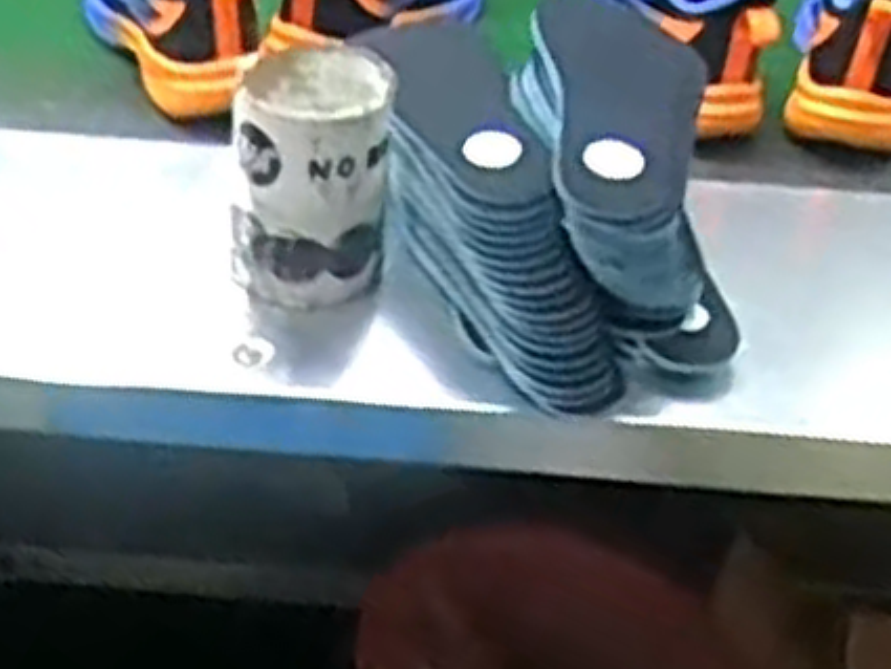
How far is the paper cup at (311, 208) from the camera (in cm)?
82.1
